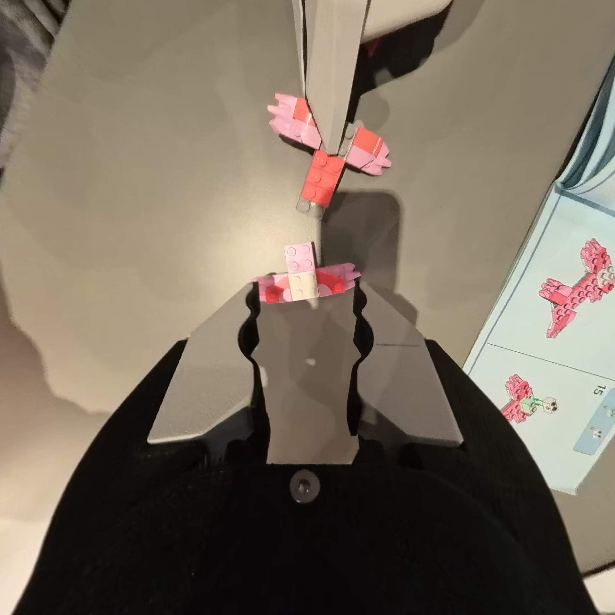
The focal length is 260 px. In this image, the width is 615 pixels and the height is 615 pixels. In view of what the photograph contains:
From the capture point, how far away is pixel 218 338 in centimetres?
9.4

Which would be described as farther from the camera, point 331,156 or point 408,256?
point 408,256

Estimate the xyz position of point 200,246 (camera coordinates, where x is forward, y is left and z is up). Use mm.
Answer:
(162, 67, 38)

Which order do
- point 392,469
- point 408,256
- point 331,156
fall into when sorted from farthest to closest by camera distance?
point 408,256 → point 331,156 → point 392,469

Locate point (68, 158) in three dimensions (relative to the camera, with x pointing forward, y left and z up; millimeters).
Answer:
(151, 140, 87)

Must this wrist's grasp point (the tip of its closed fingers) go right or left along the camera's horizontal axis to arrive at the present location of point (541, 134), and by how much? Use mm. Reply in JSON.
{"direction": "right", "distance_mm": 130}

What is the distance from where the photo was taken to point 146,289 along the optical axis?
0.169 metres

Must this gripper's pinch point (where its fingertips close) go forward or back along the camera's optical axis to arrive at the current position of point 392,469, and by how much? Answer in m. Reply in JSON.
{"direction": "back", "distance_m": 0.101}

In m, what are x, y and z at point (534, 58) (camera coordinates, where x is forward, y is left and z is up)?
(0.135, -0.119, 0.131)

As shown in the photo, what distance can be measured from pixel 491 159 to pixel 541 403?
16.8 centimetres

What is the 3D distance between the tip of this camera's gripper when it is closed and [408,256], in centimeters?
6.7

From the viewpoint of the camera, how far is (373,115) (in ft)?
0.469

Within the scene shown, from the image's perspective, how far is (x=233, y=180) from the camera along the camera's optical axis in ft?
0.500

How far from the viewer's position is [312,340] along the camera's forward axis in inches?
6.93

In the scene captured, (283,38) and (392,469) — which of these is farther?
(283,38)

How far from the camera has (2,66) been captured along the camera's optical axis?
142 millimetres

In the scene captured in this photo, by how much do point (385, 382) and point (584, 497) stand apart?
0.265 metres

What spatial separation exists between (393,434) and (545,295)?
0.167 metres

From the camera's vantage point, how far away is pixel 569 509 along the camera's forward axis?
206 mm

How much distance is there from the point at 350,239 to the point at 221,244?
8.1 centimetres

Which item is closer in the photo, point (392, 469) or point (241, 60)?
point (392, 469)

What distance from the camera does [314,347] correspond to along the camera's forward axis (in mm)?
177

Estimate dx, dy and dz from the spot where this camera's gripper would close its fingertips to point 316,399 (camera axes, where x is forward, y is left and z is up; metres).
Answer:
(0.033, -0.007, -0.080)

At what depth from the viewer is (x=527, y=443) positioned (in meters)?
0.191

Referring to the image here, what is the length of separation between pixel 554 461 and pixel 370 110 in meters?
0.276

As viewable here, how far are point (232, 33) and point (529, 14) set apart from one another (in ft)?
0.500

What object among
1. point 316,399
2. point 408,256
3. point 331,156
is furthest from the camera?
point 316,399
